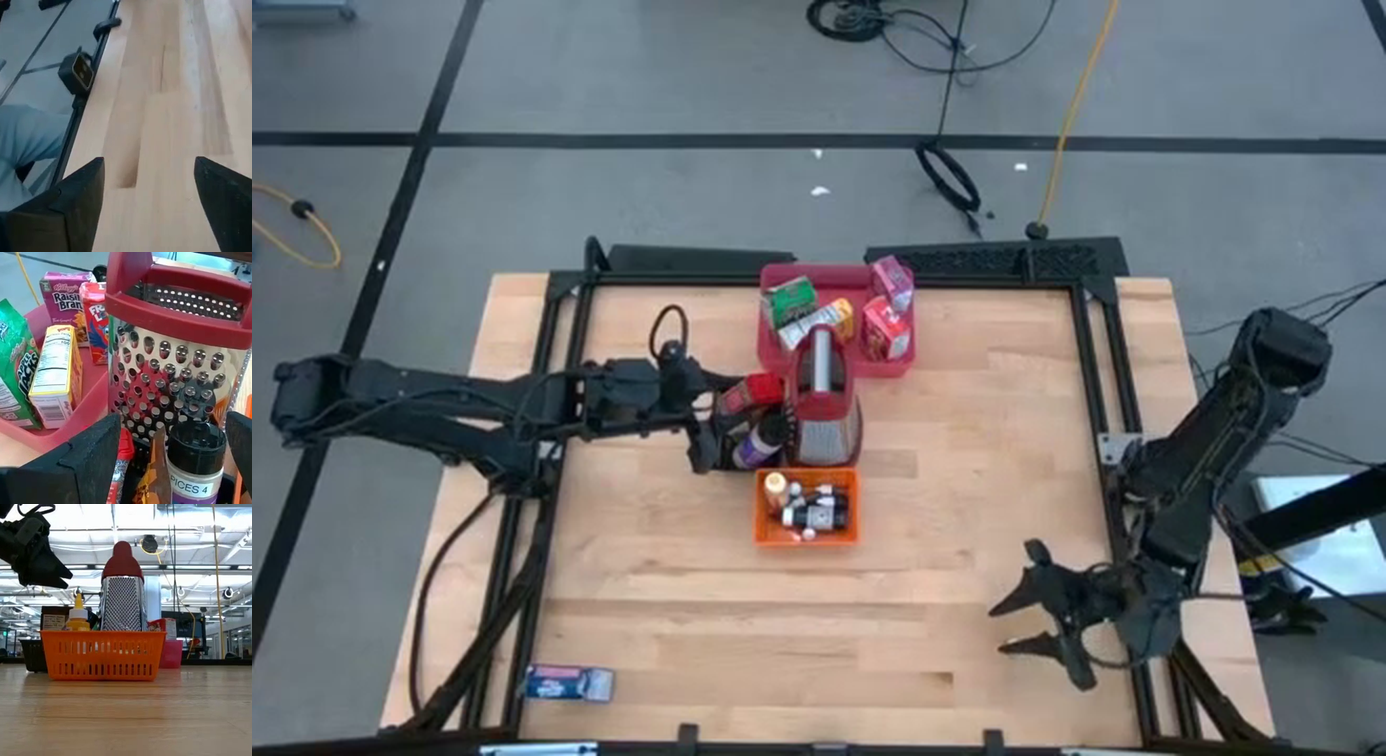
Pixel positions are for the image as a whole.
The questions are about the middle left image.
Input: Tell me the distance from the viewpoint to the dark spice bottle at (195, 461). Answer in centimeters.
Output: 15.5 cm
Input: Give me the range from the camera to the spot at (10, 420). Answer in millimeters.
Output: 279 mm
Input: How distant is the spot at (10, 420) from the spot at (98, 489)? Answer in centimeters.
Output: 23.7 cm
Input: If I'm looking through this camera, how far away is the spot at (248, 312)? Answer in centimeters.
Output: 12.7 cm
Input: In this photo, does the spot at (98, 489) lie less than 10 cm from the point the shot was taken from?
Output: yes
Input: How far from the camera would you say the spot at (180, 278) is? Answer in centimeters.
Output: 19.7 cm
